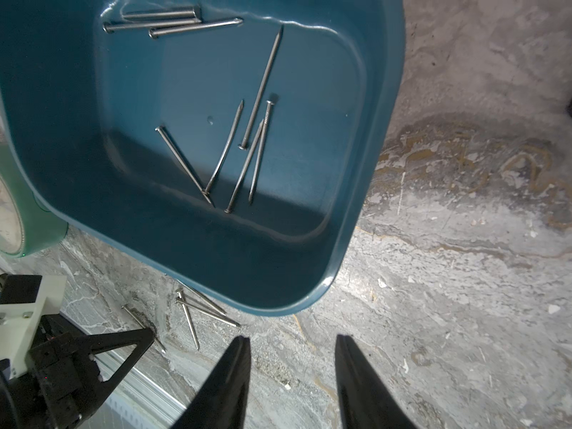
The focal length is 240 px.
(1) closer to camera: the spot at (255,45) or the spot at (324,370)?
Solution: The spot at (255,45)
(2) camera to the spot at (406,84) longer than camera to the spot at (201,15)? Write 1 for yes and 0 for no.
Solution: 0
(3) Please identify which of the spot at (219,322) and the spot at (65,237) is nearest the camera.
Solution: The spot at (219,322)
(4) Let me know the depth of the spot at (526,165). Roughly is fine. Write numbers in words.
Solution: One hundred nine millimetres
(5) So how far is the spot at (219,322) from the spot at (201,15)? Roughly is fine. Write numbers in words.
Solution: Two hundred fifty-seven millimetres
